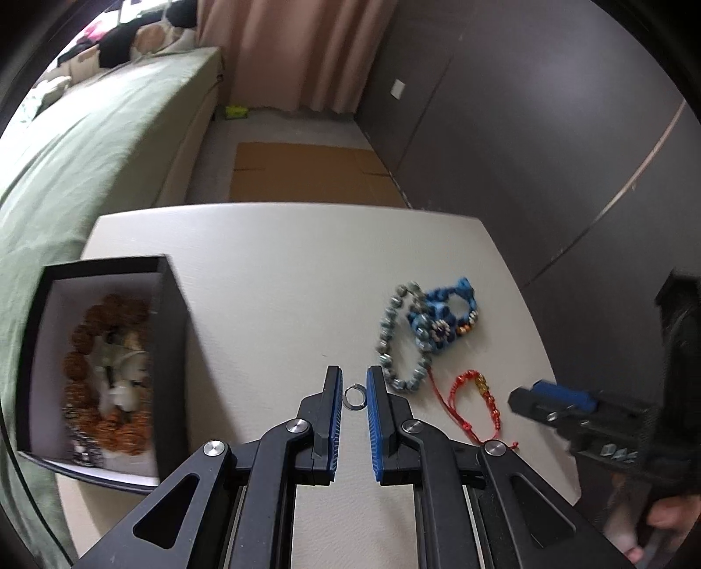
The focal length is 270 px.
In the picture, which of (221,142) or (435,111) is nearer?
(435,111)

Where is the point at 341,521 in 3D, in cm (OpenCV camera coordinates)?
(-0.6, 12.5, 11.8)

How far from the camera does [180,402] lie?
11.8 centimetres

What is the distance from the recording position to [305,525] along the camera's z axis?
0.11 meters

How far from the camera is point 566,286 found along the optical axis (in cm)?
45.0

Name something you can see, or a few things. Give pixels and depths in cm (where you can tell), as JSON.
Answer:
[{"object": "grey bead bracelet", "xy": [397, 339]}, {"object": "brown bead bracelet", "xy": [94, 324]}, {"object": "white table", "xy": [272, 272], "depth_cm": 18.9}, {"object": "black box", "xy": [171, 350], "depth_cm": 11.4}, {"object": "small silver ring", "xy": [354, 397]}, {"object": "blue knitted bracelet", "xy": [443, 313]}]

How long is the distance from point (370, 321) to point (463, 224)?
18.1 cm

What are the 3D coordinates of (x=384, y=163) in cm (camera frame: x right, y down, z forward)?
(14.8, -64.4, 110.6)

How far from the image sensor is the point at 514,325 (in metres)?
0.23

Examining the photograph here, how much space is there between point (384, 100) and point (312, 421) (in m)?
1.39

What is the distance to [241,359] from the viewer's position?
6.03 inches

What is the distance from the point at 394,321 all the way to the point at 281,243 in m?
0.10

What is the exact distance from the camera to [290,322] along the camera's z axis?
0.572 ft

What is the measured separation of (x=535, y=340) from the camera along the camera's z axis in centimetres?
22.7

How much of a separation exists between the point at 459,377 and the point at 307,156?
110.3 cm

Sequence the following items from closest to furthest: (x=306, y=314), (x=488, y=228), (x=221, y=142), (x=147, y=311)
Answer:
(x=147, y=311), (x=306, y=314), (x=488, y=228), (x=221, y=142)

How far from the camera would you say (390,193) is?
1009mm

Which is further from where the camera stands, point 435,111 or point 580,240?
point 435,111
